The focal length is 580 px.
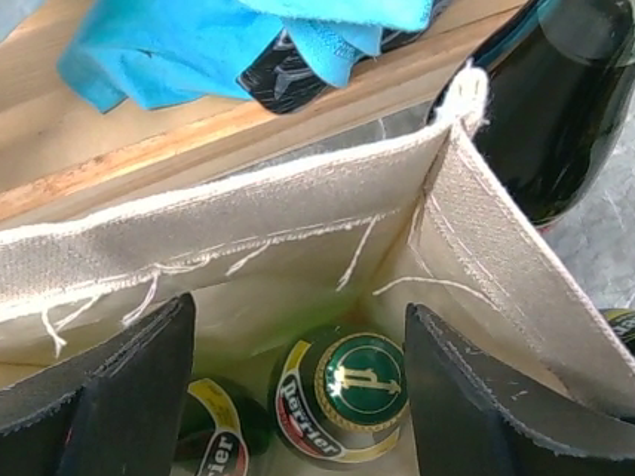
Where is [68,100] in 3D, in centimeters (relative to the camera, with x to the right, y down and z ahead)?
(-16.8, -9.3, 39.4)

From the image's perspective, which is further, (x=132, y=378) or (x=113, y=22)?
(x=113, y=22)

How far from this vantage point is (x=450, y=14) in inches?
15.93

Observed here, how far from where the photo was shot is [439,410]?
0.11 meters

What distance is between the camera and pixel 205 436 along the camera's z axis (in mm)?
212

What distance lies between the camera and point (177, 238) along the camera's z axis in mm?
110

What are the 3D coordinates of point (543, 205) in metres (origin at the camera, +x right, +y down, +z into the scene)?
(0.074, -0.011, 0.189)

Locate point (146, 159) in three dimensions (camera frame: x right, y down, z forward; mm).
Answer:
(-98, -45, 332)

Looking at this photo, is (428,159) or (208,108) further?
(208,108)

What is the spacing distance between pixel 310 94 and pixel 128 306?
21.1cm

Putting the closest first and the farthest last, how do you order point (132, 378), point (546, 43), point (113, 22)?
1. point (132, 378)
2. point (546, 43)
3. point (113, 22)

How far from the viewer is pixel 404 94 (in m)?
0.38

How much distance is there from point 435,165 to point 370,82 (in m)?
0.25

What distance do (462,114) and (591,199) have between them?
319mm

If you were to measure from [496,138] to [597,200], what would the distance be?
24.4cm

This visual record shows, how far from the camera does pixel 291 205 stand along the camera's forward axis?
0.362ft

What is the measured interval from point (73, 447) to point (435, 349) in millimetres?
65

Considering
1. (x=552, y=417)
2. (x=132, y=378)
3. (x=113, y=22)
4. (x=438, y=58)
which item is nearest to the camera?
(x=552, y=417)

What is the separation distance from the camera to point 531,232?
0.10m

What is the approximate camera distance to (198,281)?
0.430 feet

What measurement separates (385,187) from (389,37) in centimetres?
21.8

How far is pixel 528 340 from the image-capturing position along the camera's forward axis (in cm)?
11.5

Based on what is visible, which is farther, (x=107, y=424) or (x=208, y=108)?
(x=208, y=108)
